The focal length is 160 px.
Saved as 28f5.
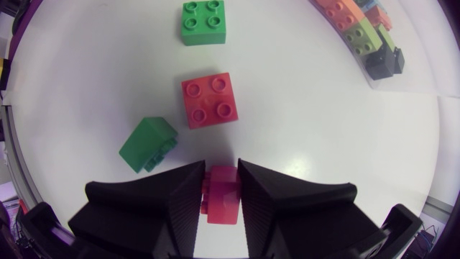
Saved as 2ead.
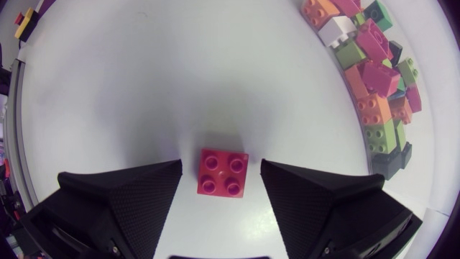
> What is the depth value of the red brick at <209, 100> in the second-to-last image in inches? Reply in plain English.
From the lens, the red brick at <209, 100> in the second-to-last image is about 4.0 inches away.
